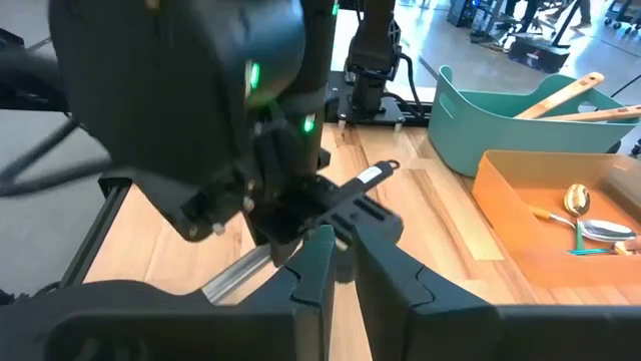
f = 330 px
closer one (the point at (302, 289), the point at (549, 44)): the point at (302, 289)
closer one (the point at (129, 43), the point at (637, 81)): the point at (129, 43)
closer one (the point at (584, 37), the point at (335, 142)): the point at (335, 142)
